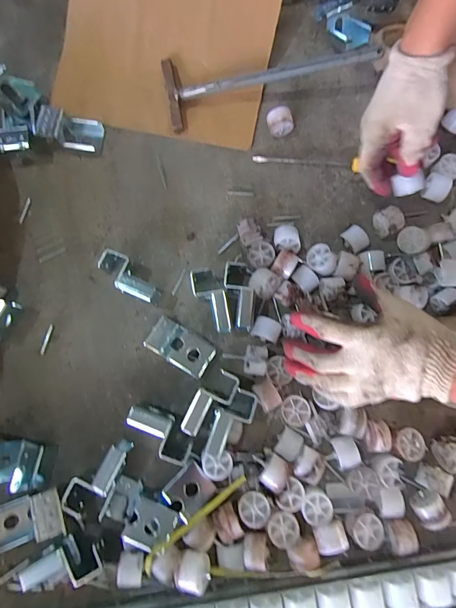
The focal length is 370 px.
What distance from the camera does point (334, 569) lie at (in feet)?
1.399

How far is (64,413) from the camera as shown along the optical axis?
46.0 centimetres

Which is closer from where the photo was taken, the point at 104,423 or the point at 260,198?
the point at 104,423

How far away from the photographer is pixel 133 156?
0.517 m

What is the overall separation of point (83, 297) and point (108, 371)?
0.342 feet

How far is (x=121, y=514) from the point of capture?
1.432ft

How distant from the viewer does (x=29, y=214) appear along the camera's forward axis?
1.642 feet

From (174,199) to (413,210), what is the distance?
33.6cm

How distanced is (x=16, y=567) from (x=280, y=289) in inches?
17.32

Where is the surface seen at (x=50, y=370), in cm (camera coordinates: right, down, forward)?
(-22.7, 8.4, 46.7)

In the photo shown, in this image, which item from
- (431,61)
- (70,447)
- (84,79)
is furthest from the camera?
(84,79)

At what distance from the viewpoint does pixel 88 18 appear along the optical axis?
0.486 metres

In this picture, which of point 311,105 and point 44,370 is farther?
point 311,105

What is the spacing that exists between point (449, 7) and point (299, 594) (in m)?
0.587

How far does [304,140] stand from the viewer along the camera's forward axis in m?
0.527

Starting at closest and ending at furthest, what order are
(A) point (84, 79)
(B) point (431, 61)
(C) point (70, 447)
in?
(B) point (431, 61)
(C) point (70, 447)
(A) point (84, 79)

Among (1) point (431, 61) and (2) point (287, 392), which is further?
(2) point (287, 392)

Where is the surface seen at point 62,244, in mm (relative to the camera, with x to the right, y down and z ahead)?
(-226, -82, 492)

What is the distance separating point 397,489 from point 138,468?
0.304 metres

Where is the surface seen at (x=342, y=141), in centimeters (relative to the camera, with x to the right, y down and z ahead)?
(16.8, -24.0, 53.1)

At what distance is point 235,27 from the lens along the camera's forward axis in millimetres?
510

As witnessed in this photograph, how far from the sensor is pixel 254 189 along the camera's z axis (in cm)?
51.3

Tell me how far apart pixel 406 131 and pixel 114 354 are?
1.419 feet
